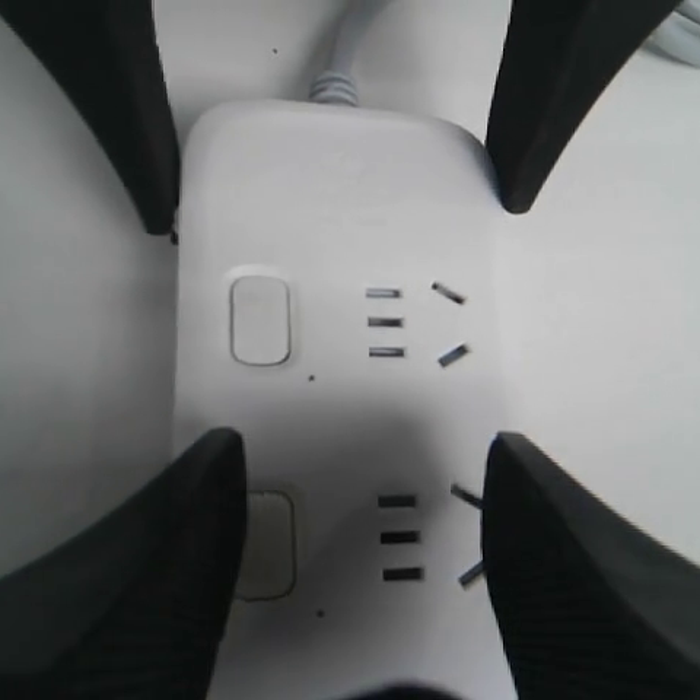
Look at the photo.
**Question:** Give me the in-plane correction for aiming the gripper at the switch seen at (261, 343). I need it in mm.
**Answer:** left: 20 and up: 20

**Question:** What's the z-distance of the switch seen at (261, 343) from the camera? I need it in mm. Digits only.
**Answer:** 141

